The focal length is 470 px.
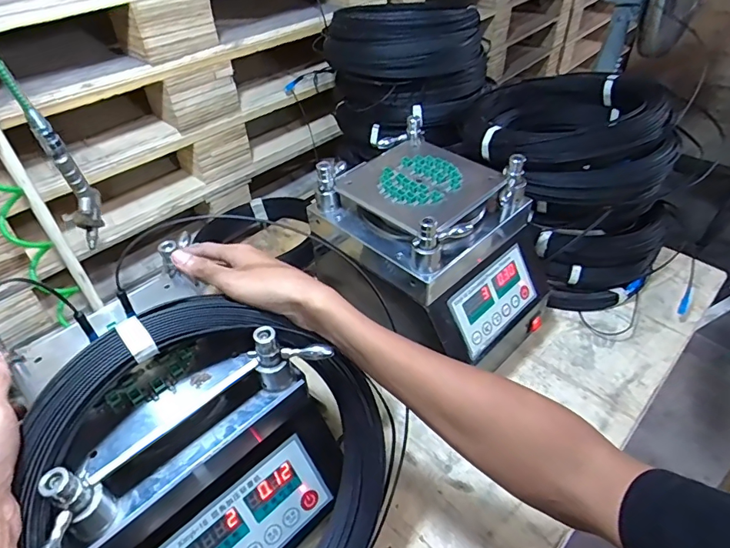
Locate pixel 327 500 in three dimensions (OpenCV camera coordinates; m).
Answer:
(-0.039, 0.233, 0.481)

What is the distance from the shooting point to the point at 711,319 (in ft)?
5.909

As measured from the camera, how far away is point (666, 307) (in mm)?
803

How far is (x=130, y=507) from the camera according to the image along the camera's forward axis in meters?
0.367

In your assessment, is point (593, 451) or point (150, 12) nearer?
point (593, 451)

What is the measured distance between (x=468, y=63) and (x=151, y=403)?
795mm

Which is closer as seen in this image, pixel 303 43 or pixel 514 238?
pixel 514 238

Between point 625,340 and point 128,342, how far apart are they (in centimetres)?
72.1

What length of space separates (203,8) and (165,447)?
2.422 feet

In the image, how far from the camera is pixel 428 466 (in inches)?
24.27

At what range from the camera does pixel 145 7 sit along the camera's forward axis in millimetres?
750

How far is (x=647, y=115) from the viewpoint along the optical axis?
0.710m

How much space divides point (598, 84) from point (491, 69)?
2.531ft

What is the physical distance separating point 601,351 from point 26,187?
0.905m

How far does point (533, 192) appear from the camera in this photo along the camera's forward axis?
72.4cm

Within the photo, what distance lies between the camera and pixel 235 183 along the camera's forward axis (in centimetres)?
101.8

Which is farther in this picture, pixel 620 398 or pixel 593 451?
pixel 620 398

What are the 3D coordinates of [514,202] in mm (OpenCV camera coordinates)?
(199, -95, 623)

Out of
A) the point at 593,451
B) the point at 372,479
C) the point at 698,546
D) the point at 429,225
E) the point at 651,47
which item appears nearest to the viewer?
the point at 698,546

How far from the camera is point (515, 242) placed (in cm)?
64.4

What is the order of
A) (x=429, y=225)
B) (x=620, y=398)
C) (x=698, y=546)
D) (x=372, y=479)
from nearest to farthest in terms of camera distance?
(x=698, y=546)
(x=372, y=479)
(x=429, y=225)
(x=620, y=398)

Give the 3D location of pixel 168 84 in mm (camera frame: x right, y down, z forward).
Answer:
(-346, -333, 821)

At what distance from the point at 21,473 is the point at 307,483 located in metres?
0.244
